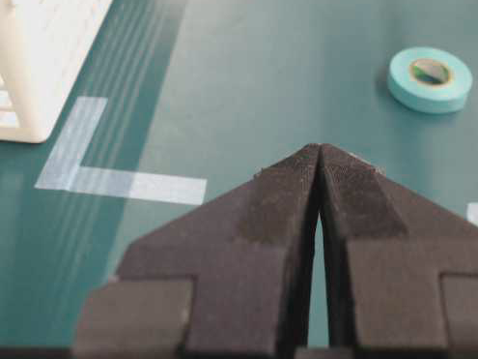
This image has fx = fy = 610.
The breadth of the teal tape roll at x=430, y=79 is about 2 in.
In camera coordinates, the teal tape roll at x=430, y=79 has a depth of 17 in.
